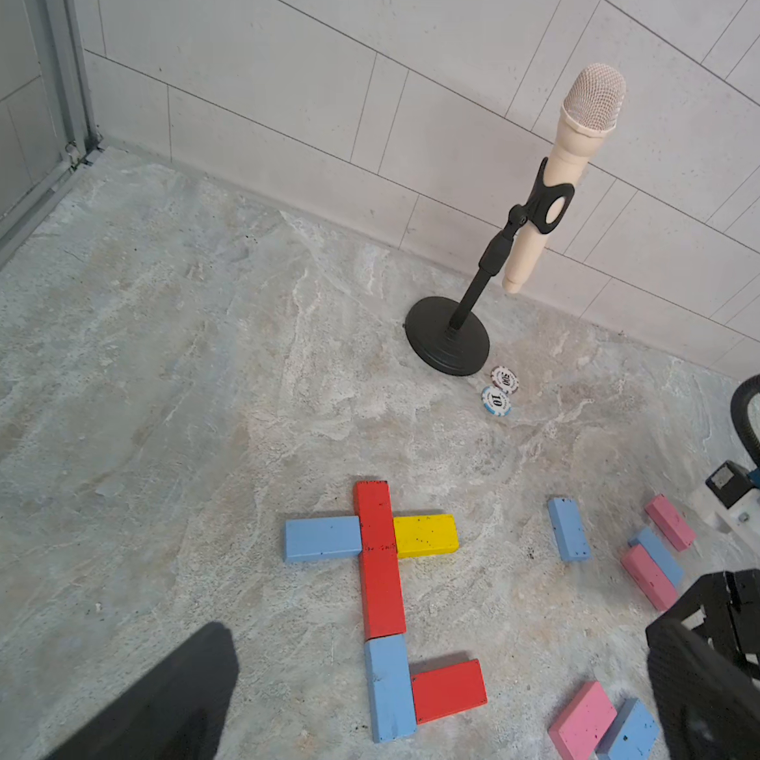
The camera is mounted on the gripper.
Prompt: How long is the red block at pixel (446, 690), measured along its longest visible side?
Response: 5.7 cm

